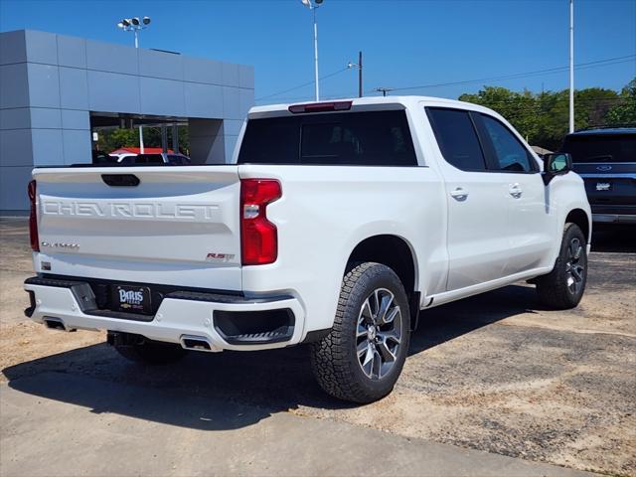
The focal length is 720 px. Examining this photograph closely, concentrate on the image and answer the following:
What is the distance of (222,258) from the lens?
12.8 ft

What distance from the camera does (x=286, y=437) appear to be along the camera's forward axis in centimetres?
414

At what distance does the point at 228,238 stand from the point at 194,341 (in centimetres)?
61

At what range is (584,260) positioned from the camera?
24.6 ft

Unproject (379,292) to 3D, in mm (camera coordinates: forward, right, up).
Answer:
(4621, 395, -350)

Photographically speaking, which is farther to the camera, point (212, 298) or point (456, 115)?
point (456, 115)

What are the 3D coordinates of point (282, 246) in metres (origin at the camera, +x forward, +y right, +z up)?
(3.88, -0.19, -0.05)

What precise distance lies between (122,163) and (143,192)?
357mm

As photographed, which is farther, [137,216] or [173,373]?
[173,373]

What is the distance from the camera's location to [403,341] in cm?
483

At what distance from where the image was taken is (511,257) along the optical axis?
6.09 m

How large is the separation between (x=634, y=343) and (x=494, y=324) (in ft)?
4.14

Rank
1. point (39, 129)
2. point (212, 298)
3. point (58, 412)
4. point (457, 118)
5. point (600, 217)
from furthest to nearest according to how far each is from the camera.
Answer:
point (39, 129), point (600, 217), point (457, 118), point (58, 412), point (212, 298)

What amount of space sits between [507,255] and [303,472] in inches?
121

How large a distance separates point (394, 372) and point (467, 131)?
7.30 ft

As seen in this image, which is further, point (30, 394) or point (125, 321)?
point (30, 394)

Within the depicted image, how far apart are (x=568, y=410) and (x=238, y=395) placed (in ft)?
7.04

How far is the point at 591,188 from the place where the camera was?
11148mm

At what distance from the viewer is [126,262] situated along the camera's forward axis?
4.36 m

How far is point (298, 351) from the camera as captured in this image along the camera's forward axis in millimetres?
6000

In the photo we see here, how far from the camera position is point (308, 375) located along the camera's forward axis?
17.4 ft

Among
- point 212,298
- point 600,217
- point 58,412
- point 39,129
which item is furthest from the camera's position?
point 39,129

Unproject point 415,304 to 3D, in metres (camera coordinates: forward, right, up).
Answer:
(5.10, 0.70, -0.47)
